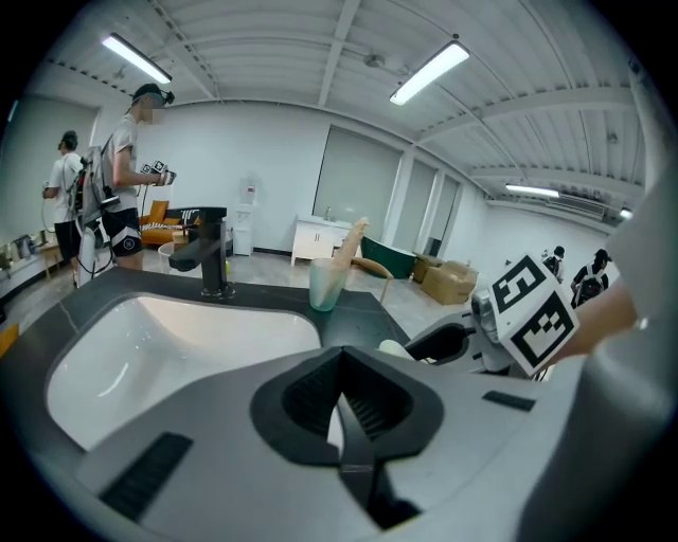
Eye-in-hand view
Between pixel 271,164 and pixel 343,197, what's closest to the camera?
Pixel 271,164
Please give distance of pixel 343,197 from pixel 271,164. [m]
Around 1.36 m
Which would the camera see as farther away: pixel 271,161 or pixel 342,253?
Pixel 271,161
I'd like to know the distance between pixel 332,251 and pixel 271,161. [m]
Around 1.79 m
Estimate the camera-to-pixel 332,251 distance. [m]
Around 2.51 m
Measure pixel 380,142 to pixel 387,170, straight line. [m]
Around 0.56 m
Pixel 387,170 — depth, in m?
Around 2.72 m
